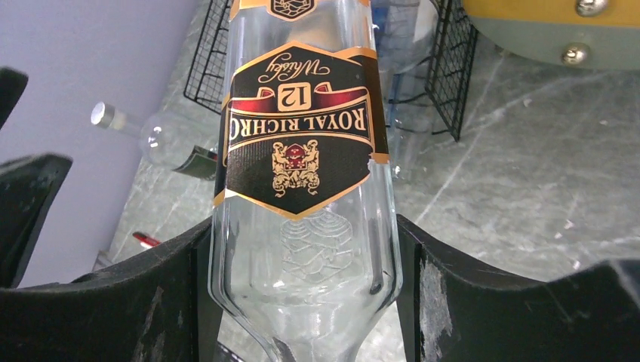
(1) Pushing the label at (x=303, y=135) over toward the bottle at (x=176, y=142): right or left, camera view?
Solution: Left.
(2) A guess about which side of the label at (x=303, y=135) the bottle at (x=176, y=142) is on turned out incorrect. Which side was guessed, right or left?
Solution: Right.
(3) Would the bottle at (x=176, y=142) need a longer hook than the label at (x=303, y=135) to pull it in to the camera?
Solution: Yes.
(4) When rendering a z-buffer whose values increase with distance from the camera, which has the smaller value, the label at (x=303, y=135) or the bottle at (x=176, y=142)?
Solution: The label.
